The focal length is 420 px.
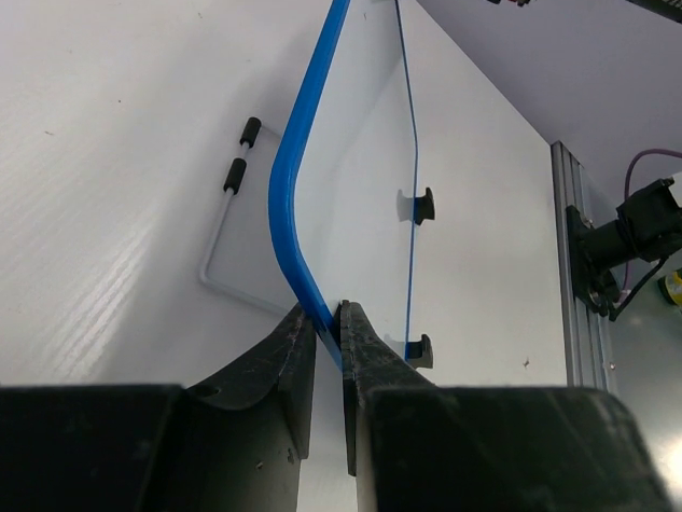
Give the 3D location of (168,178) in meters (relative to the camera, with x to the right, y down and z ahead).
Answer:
(-0.105, -0.047, 0.258)

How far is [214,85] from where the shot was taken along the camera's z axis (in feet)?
1.03

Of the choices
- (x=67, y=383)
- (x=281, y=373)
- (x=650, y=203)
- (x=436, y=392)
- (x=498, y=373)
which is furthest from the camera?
(x=650, y=203)

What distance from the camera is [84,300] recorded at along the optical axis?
201mm

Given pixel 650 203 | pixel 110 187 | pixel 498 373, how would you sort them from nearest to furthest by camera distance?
pixel 110 187 < pixel 498 373 < pixel 650 203

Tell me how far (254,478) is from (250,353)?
0.133 ft

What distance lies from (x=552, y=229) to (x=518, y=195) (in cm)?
8.1

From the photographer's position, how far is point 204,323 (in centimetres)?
23.3

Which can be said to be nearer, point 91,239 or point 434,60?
point 91,239

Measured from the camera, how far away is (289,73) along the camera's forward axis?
0.38 m

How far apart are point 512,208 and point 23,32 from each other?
51.8cm

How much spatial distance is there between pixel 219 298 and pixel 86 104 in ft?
0.45

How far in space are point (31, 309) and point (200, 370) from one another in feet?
0.27

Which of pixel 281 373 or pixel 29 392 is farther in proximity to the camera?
pixel 281 373

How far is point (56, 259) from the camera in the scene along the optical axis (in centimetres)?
20.1

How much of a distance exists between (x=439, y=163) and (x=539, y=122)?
0.46 metres

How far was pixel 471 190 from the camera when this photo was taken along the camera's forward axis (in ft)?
1.65

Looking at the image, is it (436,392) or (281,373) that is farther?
(281,373)

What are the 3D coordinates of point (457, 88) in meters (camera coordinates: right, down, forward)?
(0.170, -0.244, 0.616)

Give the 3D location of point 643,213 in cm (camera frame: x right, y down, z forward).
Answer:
(39.5, -5.5, 54.2)

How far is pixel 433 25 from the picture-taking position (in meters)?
0.67

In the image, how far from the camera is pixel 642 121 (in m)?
0.76

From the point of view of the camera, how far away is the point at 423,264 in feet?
1.25
